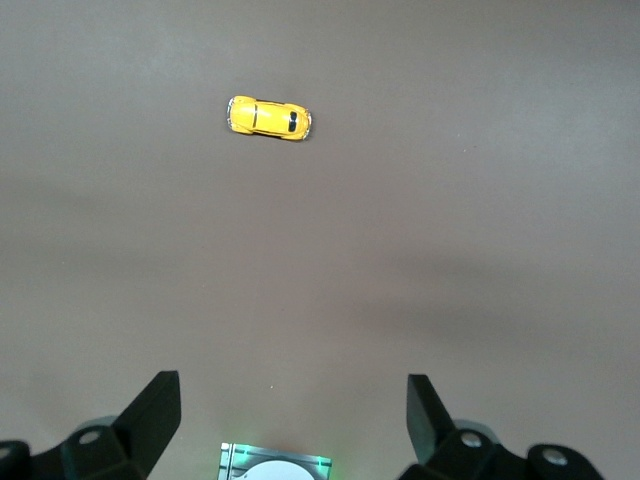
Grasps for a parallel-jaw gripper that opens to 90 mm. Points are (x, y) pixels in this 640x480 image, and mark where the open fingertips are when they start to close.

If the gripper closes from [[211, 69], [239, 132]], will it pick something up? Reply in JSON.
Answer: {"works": false, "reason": "slips"}

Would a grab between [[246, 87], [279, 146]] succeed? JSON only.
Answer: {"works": true}

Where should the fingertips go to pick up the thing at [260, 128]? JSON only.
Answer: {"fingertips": [[268, 142], [273, 95]]}

